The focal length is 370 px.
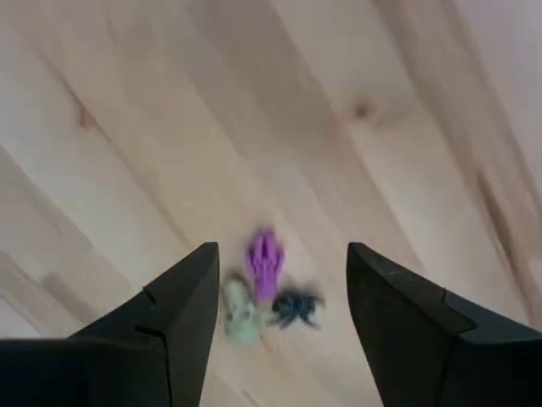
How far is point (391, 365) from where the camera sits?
3.19 inches

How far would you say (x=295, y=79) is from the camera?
14.9 cm

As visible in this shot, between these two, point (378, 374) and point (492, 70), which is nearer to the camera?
point (378, 374)

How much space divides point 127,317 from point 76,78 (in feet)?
0.412

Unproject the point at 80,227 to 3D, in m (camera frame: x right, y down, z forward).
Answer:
(-0.095, 0.012, 0.178)

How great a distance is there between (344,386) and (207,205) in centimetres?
13.7

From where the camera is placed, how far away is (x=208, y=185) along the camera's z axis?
168mm

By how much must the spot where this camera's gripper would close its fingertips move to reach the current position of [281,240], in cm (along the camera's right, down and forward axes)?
(-0.1, 0.0, 7.0)

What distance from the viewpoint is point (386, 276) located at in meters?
0.084

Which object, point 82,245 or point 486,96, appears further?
point 82,245

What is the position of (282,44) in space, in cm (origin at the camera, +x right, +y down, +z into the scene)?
(0.4, -6.2, 14.3)

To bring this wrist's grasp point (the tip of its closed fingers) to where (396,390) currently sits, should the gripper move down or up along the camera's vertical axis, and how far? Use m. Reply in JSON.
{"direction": "down", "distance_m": 0.022}

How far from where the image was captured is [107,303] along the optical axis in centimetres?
19.8

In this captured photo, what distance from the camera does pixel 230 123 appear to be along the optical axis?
15.6cm

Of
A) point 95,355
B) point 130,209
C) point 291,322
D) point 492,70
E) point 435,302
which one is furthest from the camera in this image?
point 291,322

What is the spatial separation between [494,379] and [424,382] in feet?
0.062

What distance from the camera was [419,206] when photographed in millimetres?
171

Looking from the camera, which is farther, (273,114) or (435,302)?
(273,114)

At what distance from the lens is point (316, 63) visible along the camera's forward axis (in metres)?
0.146

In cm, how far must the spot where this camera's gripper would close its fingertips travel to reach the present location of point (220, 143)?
7.3

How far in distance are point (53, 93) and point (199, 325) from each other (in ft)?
0.422

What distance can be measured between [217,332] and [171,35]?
15.2 cm

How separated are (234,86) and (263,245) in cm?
7.4

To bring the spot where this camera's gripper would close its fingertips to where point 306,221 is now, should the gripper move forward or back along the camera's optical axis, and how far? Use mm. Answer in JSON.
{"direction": "forward", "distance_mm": 65}

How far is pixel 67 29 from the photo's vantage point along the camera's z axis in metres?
0.142

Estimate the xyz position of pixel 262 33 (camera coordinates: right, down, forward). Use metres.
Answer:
(-0.003, -0.066, 0.142)

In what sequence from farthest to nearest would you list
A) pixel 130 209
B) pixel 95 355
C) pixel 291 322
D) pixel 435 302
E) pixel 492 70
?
pixel 291 322
pixel 130 209
pixel 492 70
pixel 435 302
pixel 95 355
